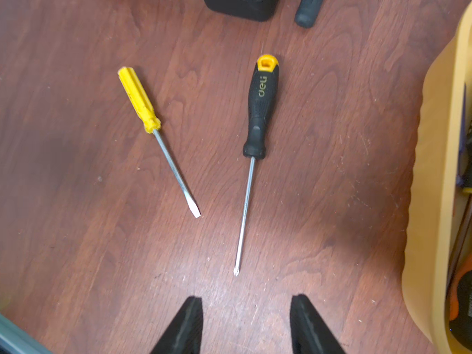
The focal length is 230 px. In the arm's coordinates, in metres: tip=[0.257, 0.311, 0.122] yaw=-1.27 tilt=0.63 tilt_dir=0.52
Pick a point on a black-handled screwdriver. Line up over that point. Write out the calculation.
Black-handled screwdriver: pixel (252, 155)
Going straight down, the gripper lands at: (269, 259)
Offset right in the picture ~ -0.014 m
Offset up in the picture ~ 0.087 m
Picture right, in the arm's axes = (cos(yaw), sin(yaw)) = (cos(-1.27), sin(-1.27)) = (0.296, -0.955)
Picture up, in the arm's axes = (-sin(yaw), cos(yaw)) = (0.955, 0.296)
Move = offset right * picture right + offset up * picture up = -0.014 * (0.296, -0.955) + 0.087 * (0.955, 0.296) = (0.079, 0.039) m
Target = tip + move = (0.257, 0.311) + (0.079, 0.039) = (0.336, 0.350) m
Distance to move = sqrt(0.079**2 + 0.039**2) = 0.088 m
Lined up to begin with (within 0.02 m)? 0.088 >= 0.02, so no
